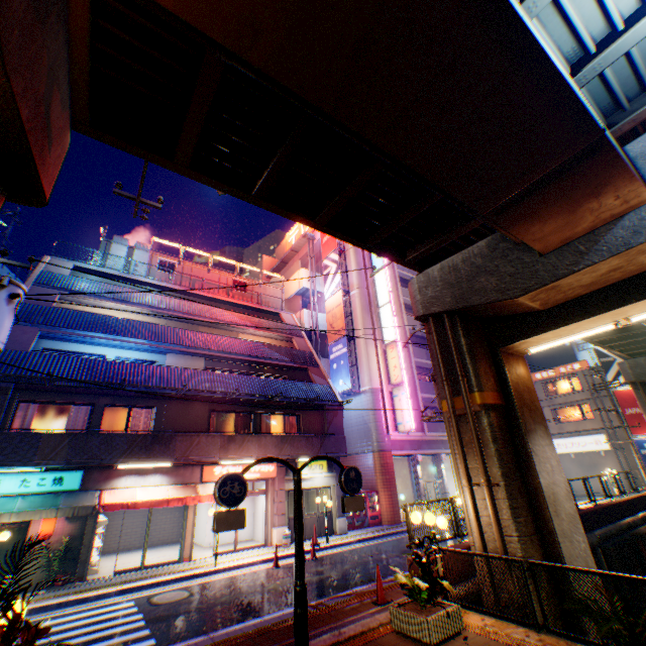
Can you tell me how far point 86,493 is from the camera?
43.7 feet

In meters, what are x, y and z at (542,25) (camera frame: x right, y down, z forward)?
(3.46, -4.69, 5.10)

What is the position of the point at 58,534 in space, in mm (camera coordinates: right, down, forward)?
(-10658, 8506, 12992)

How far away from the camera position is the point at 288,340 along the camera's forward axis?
89.4ft

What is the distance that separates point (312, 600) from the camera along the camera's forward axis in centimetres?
988

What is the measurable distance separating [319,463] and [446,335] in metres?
13.4

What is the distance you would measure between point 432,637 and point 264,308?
963 inches

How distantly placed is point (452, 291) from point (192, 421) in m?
14.4

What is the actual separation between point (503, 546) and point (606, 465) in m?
34.7

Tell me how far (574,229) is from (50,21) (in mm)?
9606

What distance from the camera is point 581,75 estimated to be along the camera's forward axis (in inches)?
214

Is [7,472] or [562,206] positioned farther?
[7,472]

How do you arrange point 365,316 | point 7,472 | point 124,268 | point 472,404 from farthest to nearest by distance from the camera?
point 365,316 > point 124,268 > point 7,472 > point 472,404

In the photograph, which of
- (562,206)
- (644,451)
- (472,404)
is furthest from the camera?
(644,451)

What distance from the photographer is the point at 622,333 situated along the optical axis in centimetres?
1777

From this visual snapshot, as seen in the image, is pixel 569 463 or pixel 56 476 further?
pixel 569 463

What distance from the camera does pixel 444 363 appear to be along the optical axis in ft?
33.3

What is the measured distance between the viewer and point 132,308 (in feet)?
66.6

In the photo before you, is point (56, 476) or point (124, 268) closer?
point (56, 476)

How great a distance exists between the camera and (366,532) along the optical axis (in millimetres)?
18875

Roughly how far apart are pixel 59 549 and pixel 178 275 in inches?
723

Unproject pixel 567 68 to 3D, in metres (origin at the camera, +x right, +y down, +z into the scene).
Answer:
(4.26, -4.43, 5.62)

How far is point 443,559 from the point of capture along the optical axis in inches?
333
